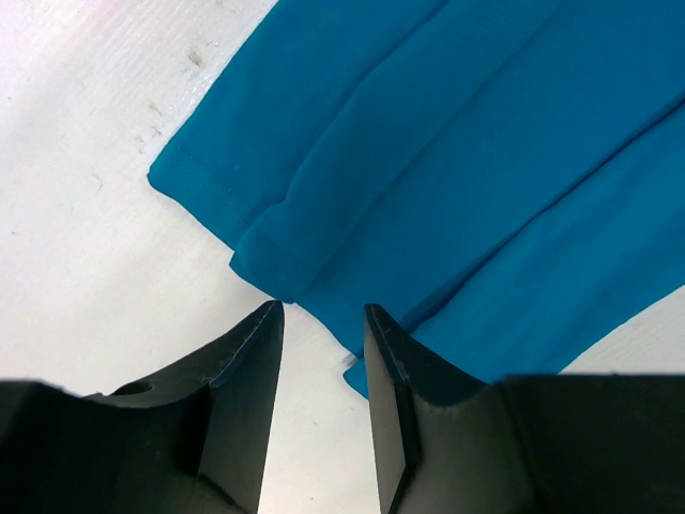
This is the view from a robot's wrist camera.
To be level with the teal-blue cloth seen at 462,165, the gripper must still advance 7.5 cm.
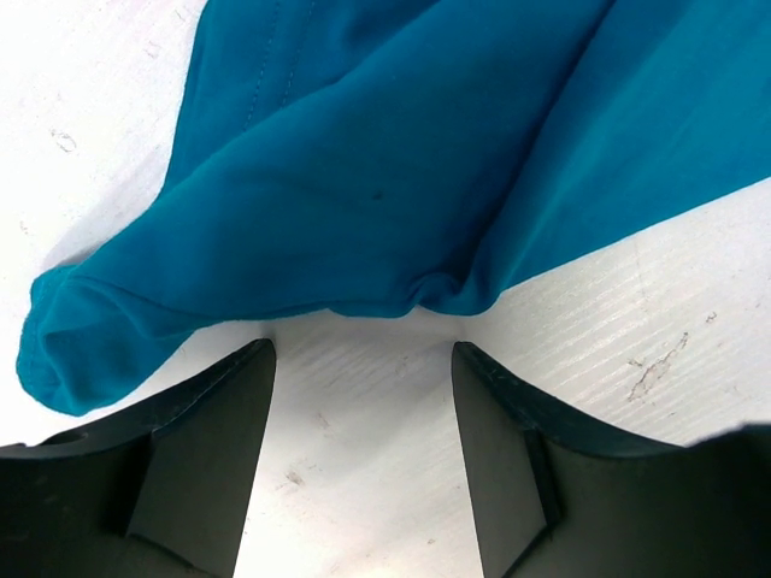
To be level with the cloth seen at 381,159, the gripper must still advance 1.3 cm.
